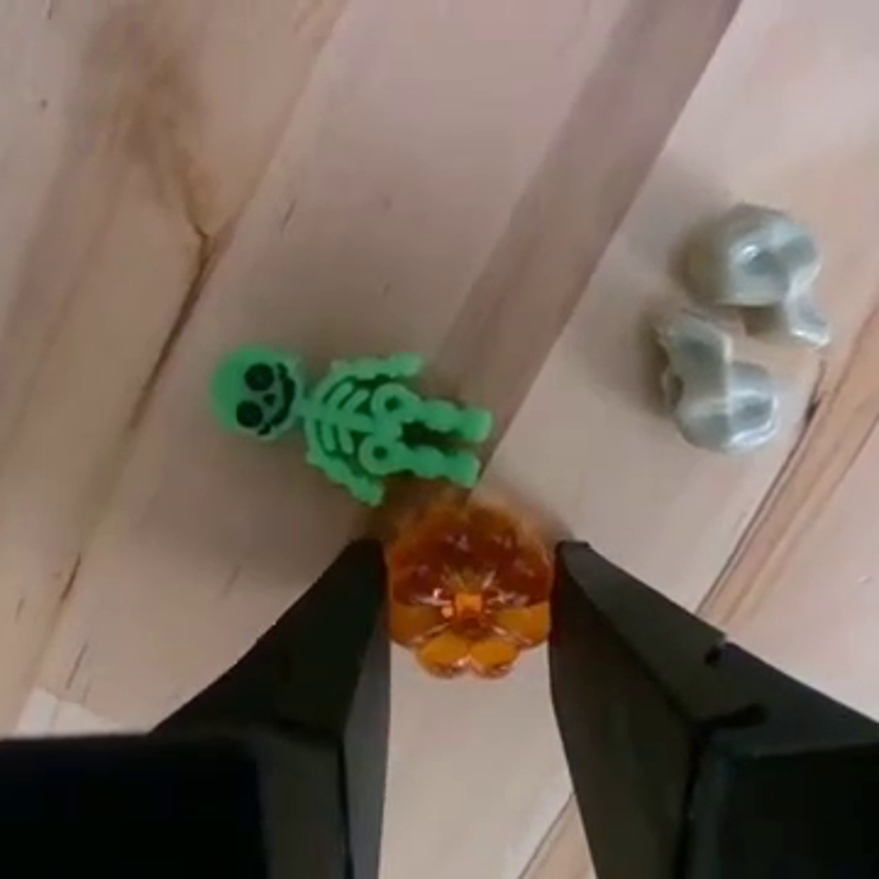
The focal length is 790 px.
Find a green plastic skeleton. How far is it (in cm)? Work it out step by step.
Pixel: (384, 430)
Edges: (221, 421), (489, 434)
Size in the image = sqrt((489 - 221)^2 + (434 - 421)^2) = 268 px
Actual size ≈ 3.3 cm
Distance = focal length * actual size / size in the image = 790 * 3.3 / 268 = 9.7 cm
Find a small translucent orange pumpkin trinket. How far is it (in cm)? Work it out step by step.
Pixel: (472, 570)
Edges: (470, 504), (470, 672)
Size in the image = 672 - 504 = 168 px
Actual size ≈ 2.1 cm
Distance = focal length * actual size / size in the image = 790 * 2.1 / 168 = 9.9 cm
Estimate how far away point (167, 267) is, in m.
0.10
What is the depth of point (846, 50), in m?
0.10
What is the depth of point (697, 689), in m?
0.07
